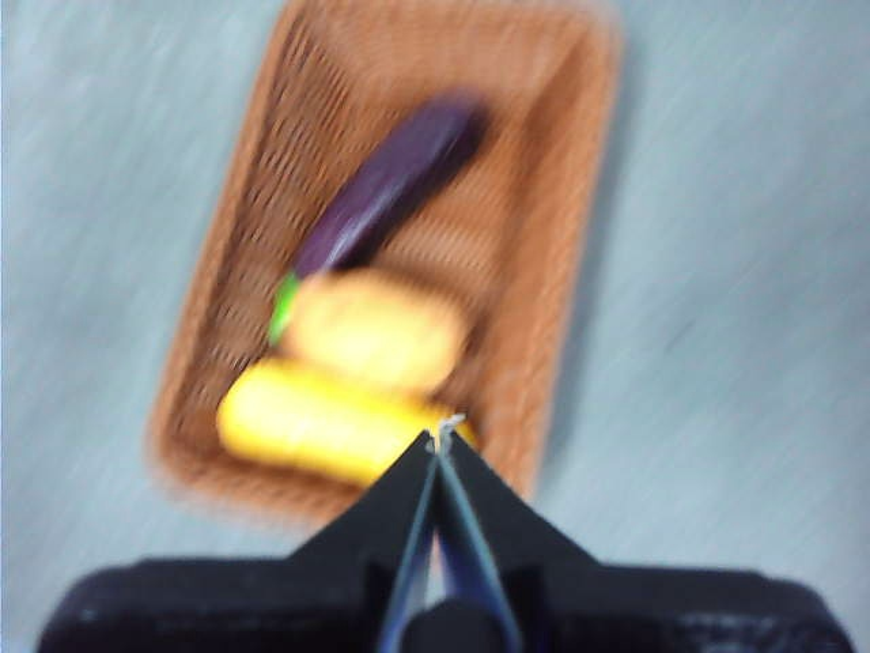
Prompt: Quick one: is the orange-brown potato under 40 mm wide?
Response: No.

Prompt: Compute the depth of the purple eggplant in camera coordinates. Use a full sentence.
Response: The z-distance from the camera to the purple eggplant is 339 mm.

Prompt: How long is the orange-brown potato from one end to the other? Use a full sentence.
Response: The longest visible dimension of the orange-brown potato is 90 mm.

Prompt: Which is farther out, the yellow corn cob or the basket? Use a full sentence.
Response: Of the pair the yellow corn cob and the basket, the one farther out is the basket.

